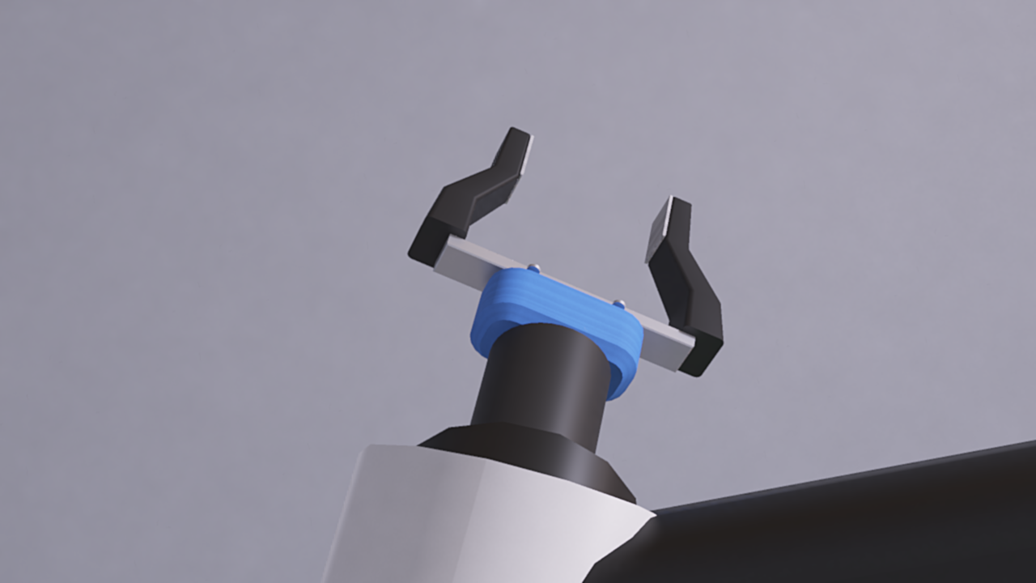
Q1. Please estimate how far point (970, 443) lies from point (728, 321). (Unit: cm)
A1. 27

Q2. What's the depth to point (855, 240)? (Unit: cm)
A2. 195

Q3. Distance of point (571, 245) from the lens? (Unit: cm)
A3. 195

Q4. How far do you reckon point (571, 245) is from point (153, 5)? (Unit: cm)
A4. 52

